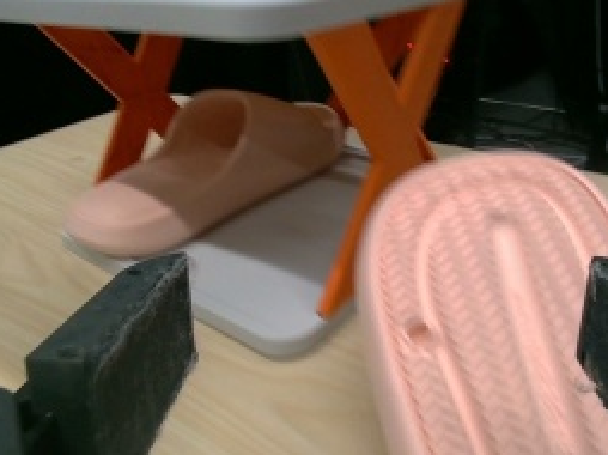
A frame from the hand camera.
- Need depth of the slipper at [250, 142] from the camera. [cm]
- 38.8 cm
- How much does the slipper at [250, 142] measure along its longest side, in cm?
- 22.8 cm
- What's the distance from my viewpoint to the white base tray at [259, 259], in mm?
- 341 mm
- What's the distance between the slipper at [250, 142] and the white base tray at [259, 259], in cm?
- 9.9 cm
